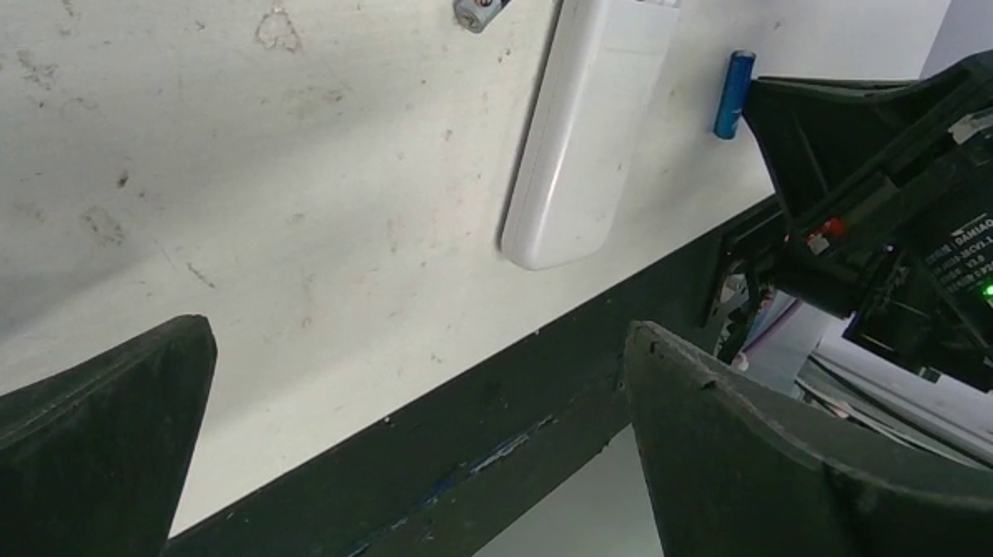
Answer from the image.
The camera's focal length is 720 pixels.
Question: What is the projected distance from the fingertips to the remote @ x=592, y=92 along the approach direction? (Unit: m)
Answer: Approximately 0.111 m

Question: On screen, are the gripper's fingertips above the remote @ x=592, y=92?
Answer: No

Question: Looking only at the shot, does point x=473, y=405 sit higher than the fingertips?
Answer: No

